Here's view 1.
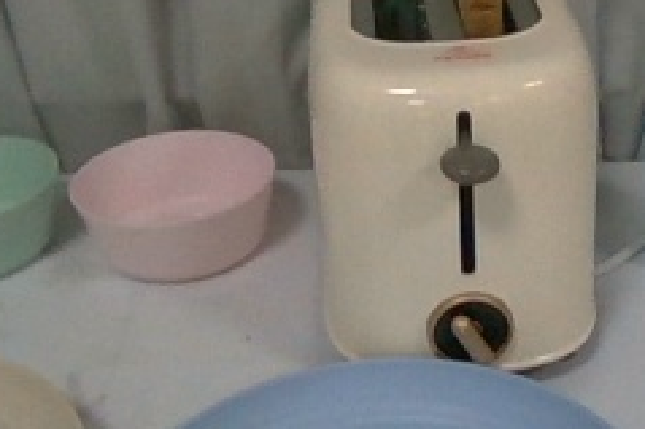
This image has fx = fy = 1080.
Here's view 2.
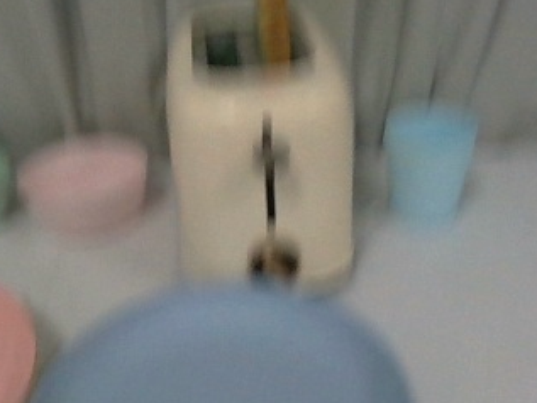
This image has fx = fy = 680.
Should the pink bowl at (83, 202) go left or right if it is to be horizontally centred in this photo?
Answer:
Right
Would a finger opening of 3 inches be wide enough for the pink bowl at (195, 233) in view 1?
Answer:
Nope
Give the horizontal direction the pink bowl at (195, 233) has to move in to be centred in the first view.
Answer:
Right
